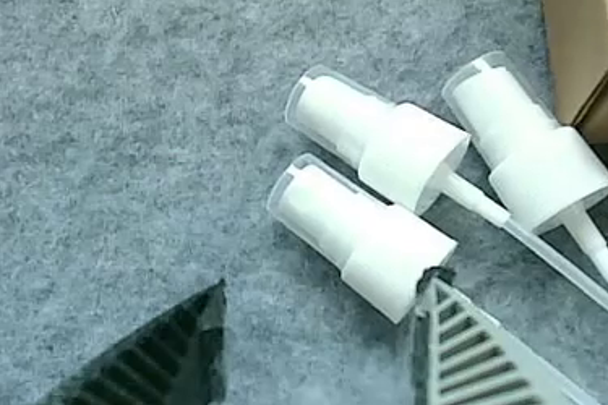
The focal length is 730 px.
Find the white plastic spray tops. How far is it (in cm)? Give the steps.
Position in the image: (376, 144)
Edges: (291, 97), (482, 193)
Size in the image = √((482 − 291)² + (193 − 97)²) = 214 px
Actual size ≈ 4.9 cm
Depth = focal length × actual size ÷ size in the image = 730 × 4.9 ÷ 214 = 16.7 cm
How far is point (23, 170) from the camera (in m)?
0.199
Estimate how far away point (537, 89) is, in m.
0.185
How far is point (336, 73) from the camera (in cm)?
17.8
